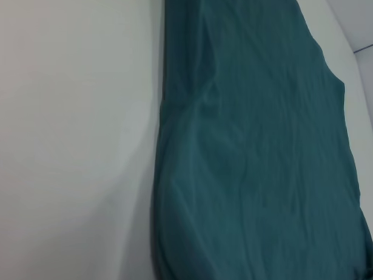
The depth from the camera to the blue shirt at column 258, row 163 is 389 millimetres.
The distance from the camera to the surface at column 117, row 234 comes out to 219 millimetres.
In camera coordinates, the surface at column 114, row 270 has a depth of 209 millimetres.
